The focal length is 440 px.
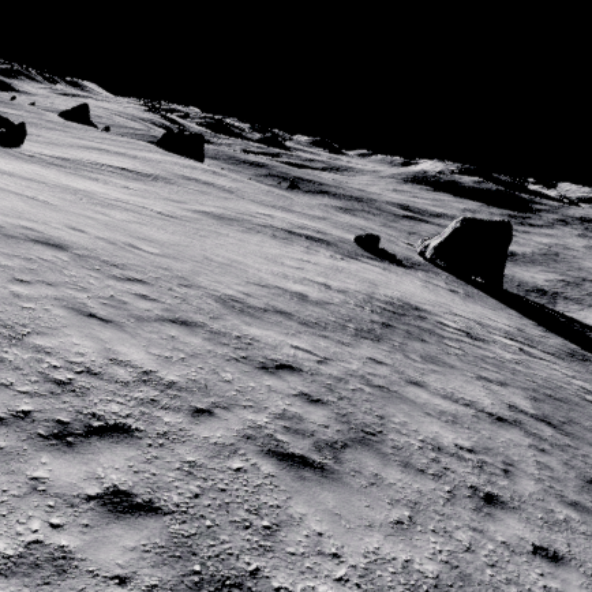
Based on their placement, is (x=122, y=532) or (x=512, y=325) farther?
(x=512, y=325)

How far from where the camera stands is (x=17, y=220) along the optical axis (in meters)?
11.1

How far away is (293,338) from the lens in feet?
34.2

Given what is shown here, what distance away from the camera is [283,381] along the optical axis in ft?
25.6

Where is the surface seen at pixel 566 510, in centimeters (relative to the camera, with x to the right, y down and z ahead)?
(477, 381, 757)

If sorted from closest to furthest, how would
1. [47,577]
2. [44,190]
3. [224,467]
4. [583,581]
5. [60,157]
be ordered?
[47,577], [224,467], [583,581], [44,190], [60,157]

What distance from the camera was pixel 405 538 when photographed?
515 cm

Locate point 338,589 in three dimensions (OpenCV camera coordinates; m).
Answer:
(0.41, 2.82, 3.98)

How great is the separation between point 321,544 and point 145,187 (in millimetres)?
35228

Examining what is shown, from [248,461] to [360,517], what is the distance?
1.52m

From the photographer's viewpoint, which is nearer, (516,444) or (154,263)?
(516,444)

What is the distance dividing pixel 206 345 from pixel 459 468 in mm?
4946

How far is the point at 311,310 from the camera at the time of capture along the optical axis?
14032 millimetres

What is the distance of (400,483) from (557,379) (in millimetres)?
14375

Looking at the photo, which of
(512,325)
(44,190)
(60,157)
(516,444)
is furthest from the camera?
(60,157)

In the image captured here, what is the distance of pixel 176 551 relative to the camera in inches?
142

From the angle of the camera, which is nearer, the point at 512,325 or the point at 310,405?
the point at 310,405

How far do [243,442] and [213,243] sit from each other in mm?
15284

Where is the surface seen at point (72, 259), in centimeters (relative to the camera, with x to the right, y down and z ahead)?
(-495, -77, 961)

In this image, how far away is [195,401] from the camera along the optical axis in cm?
600

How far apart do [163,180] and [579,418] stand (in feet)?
130

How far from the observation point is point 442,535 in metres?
5.55

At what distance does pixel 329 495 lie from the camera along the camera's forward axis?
5.29 meters
